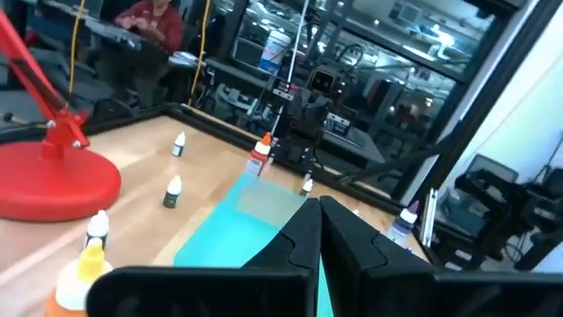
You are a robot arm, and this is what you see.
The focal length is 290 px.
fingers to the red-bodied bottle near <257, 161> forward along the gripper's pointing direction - 41 centimetres
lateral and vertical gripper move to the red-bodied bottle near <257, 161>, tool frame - left: 6 centimetres, then down: 13 centimetres
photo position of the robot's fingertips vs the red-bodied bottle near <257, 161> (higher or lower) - lower
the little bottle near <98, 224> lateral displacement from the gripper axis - left: 20 centimetres
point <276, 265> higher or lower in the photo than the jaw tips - lower
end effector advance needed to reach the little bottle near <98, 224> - 15 centimetres
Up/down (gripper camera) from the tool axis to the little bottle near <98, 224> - down
